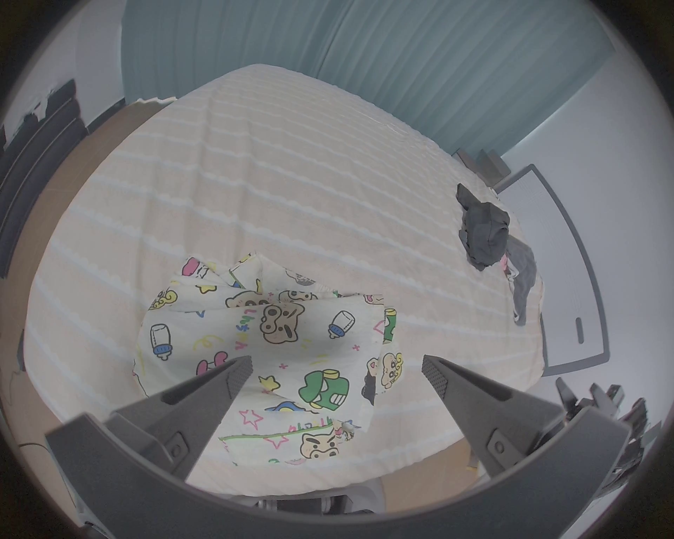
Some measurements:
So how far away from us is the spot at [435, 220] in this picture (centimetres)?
It's 50.3 cm away.

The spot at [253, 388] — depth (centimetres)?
15.8 cm, roughly.

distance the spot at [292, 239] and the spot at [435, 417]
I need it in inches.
It comes to 16.6 in.

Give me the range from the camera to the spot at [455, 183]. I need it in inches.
Depth: 29.7 in.

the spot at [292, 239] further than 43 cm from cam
no

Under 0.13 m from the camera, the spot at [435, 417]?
no

